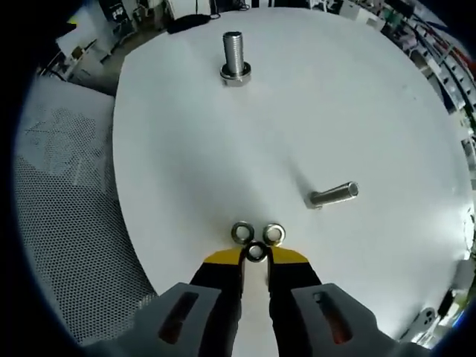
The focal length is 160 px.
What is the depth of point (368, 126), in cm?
15.0
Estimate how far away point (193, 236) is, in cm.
12.4
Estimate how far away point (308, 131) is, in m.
0.15
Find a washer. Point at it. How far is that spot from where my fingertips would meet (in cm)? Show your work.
Where the fingertips would meet: pixel (262, 243), depth ≈ 12.8 cm
Washer: pixel (268, 238), depth ≈ 12.3 cm
Ahead = object depth − fingertip depth = 12.3 − 12.8 = -0.5 cm
Right of the fingertips ≈ 0.4 cm
Down from the fingertips ≈ -0.7 cm
Straight-line distance = √(ahead² + right² + down²) = √((-0.5)² + 0.4² + (-0.7)²) = 0.9 cm
